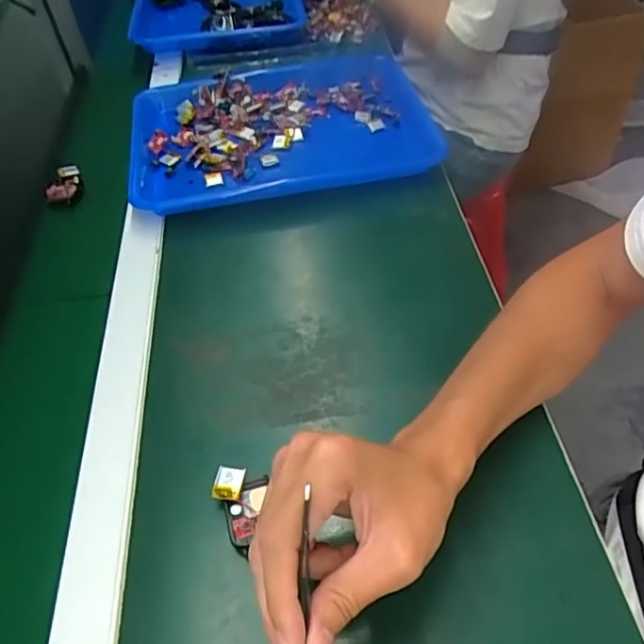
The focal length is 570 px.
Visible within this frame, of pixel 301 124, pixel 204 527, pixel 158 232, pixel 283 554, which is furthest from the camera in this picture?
pixel 301 124

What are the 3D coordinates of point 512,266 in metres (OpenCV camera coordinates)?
(0.576, -0.168, 1.739)

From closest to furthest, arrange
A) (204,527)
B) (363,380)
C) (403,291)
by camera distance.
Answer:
(204,527)
(363,380)
(403,291)

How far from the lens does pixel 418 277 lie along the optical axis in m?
0.534

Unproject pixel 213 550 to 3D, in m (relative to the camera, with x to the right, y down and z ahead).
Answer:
(-0.070, 0.148, 0.373)

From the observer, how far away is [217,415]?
0.435m

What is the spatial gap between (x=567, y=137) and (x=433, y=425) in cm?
131.1

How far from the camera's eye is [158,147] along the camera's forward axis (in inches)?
25.88

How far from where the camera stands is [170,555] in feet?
1.220

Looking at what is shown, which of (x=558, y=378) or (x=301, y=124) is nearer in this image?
(x=558, y=378)

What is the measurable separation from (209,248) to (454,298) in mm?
236

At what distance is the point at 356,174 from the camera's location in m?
0.585

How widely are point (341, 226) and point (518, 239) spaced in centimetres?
127.5

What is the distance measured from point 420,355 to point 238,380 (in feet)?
0.491

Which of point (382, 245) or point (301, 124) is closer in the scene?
point (382, 245)

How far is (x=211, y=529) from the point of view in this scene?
0.382m

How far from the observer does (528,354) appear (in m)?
0.388

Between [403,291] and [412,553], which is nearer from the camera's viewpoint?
[412,553]

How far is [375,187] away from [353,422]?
28.0cm

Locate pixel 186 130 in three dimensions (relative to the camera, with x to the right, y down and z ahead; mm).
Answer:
(-159, -224, 672)

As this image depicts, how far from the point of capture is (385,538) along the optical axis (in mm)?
270

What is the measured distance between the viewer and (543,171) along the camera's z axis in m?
1.484

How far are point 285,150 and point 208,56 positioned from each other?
0.877 feet
